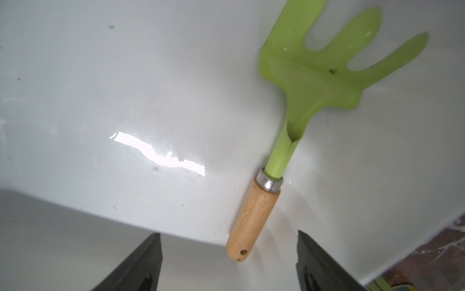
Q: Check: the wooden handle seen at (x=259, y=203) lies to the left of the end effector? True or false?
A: false
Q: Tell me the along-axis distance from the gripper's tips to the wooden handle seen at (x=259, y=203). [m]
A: approx. 0.031 meters
